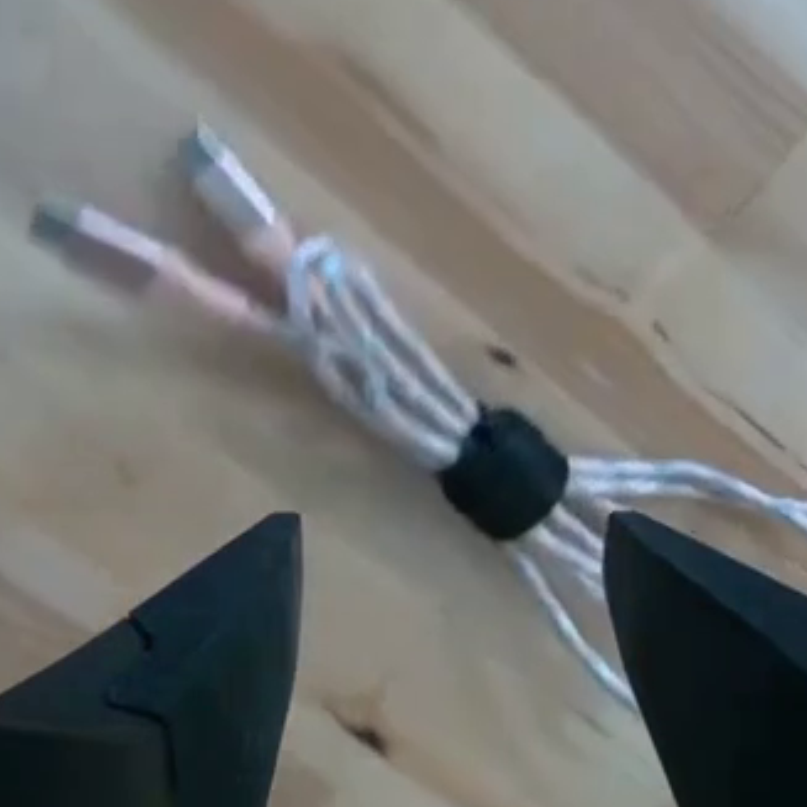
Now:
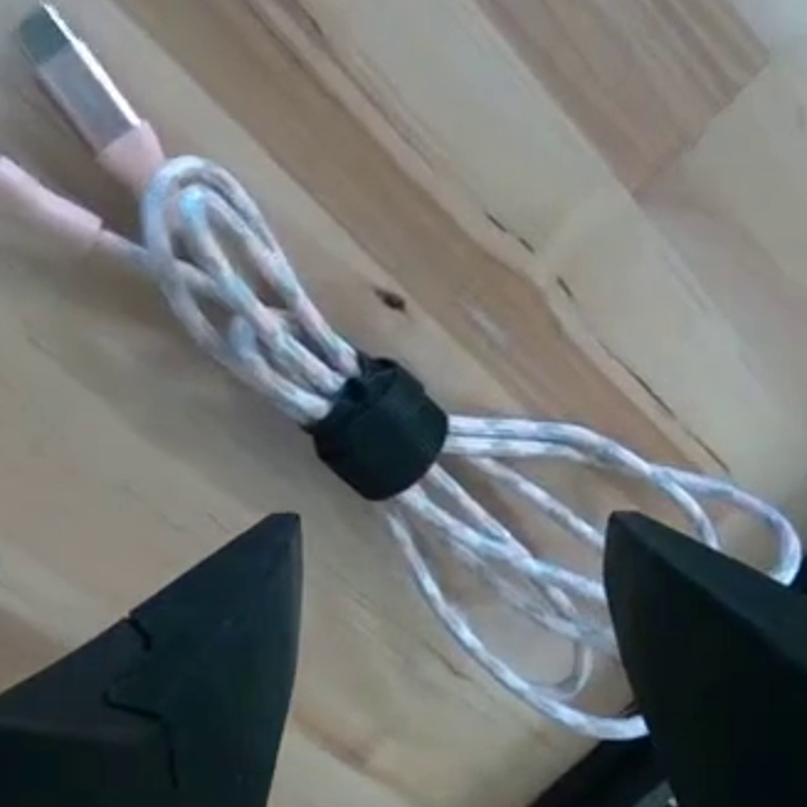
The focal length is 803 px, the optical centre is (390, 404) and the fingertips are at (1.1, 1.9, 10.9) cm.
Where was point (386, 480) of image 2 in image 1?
[513, 519]
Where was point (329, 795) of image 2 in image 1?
out of view
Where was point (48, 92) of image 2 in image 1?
[198, 200]
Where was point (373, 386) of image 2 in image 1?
[496, 430]
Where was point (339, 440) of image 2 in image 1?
[467, 483]
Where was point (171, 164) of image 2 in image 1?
[305, 246]
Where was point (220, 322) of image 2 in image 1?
[356, 381]
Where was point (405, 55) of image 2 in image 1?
[494, 139]
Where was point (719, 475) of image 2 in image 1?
out of view
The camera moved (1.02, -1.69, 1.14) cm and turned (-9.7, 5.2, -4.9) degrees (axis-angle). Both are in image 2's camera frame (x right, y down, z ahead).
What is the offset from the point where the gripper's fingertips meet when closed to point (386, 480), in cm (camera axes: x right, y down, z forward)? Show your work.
Same point in image 1: (513, 519)
Lens distortion: small
Without the rotation = (513, 519) rotated by (9.7, -5.2, 4.9) degrees = (434, 389)
Parallax in y = 389 - 480 = -91 px
Pixels from centre = 389 - 404 = -15 px
Depth = (focal length * move down - pixels from centre * move ahead) / parallax = (803 * (-1.69) - (-15) * 1.14) / (-91) = (-1357.07 - (-17.1)) / (-91) = -1339.97 / (-91) = 14.7 cm
Right of the camera = (x - centre x) * depth / focal length = (386 - 390) * 14.7 / 803 = -0.1 cm
Down from the camera = (y - centre y) * depth / focal length = (480 - 404) * 14.7 / 803 = 1.4 cm
Offset = (right, down, depth) - fingertips = (-0.1, 1.4, 14.7) - (1.1, 1.9, 10.9) = (-1.2, -0.5, 3.8) cm
Would the fingertips close on that exact spot? no
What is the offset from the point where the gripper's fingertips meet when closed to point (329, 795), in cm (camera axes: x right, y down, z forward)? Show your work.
Same point in image 1: out of view, so can't triangulate
Estimated depth ~ 19.5 cm
Right of the camera = (x - centre x) * depth / focal length = (329 - 390) * 19.5 / 803 = -1.5 cm
Down from the camera = (y - centre y) * depth / focal length = (795 - 404) * 19.5 / 803 = 9.5 cm
Offset = (right, down, depth) - fingertips = (-1.5, 9.5, 19.5) - (1.1, 1.9, 10.9) = (-2.6, 7.6, 8.6) cm
Would the fingertips close on that exact spot? no
